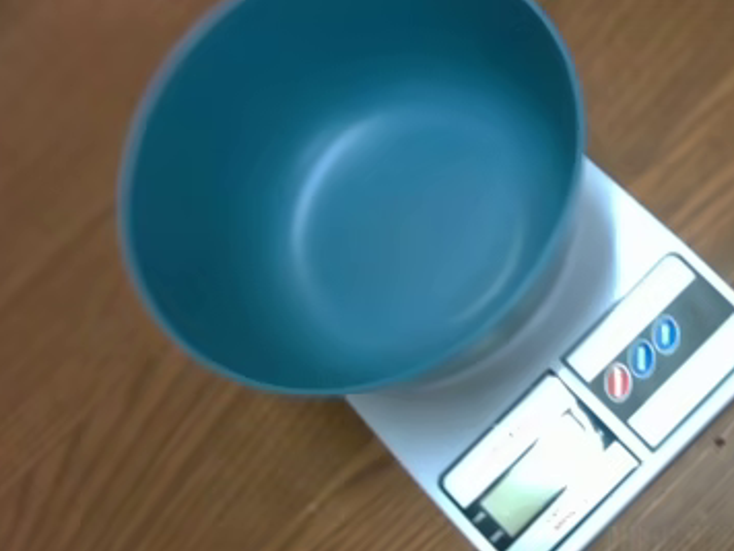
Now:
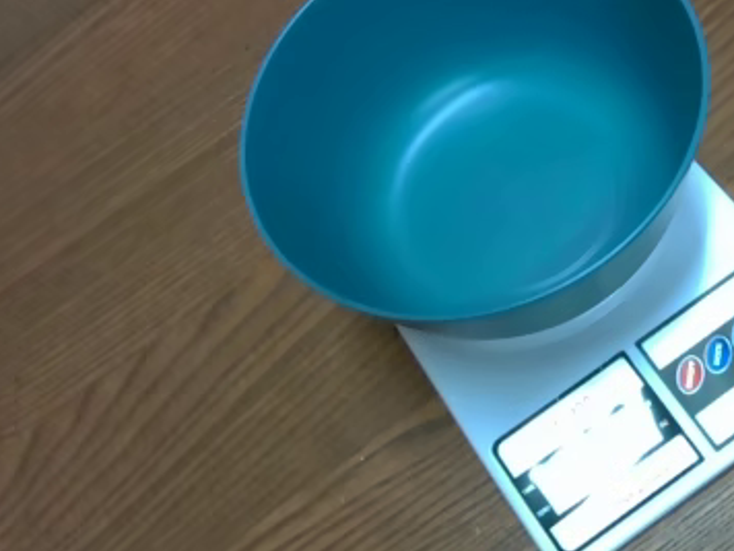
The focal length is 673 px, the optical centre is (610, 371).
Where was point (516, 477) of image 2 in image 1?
[465, 507]
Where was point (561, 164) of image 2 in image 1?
[460, 189]
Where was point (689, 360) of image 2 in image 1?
[615, 368]
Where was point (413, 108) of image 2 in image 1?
[300, 153]
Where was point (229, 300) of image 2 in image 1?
[153, 367]
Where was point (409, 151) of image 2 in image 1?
[304, 198]
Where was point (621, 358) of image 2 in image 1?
[549, 375]
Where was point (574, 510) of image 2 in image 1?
[526, 530]
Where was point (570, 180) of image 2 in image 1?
[471, 206]
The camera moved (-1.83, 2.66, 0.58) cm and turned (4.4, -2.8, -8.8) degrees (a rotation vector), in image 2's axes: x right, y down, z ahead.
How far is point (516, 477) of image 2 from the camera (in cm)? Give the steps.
In image 1: (465, 507)
Lens distortion: small
With the camera's turn undone = (465, 507) rotated by (-4.4, 2.8, 8.8) degrees = (474, 538)
Parallax in y = 538 - 477 = 61 px
Pixels from centre = 538 - 371 = 167 px
Depth = (focal length * move down - pixels from centre * move ahead) / parallax = (673 * 2.66 - 167 * 0.58) / 61 = (1790.18 - 96.86) / 61 = 1693.32 / 61 = 27.8 cm
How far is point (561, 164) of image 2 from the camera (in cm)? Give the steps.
In image 1: (460, 189)
Lens distortion: small
With the camera's turn undone = (460, 189) rotated by (-4.4, 2.8, 8.8) degrees = (521, 227)
Parallax in y = 227 - 164 = 63 px
Pixels from centre = 227 - 371 = -144 px
Depth = (focal length * move down - pixels from centre * move ahead) / parallax = (673 * 2.66 - (-144) * 0.58) / 63 = (1790.18 - (-83.52)) / 63 = 1873.7 / 63 = 29.7 cm
